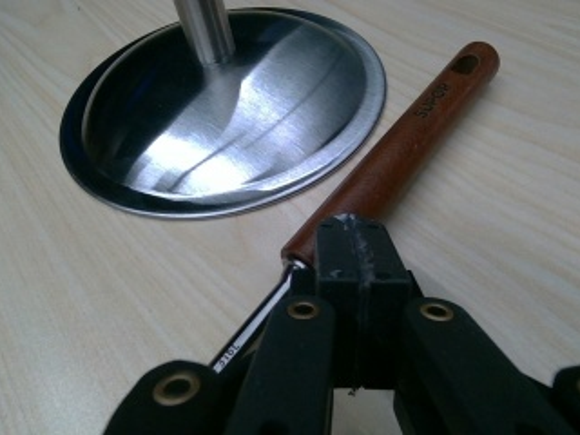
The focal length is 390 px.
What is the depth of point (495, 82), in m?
0.170
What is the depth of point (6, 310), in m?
0.128
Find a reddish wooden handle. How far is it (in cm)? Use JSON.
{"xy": [405, 144], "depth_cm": 13.4}
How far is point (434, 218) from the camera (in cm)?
13.3
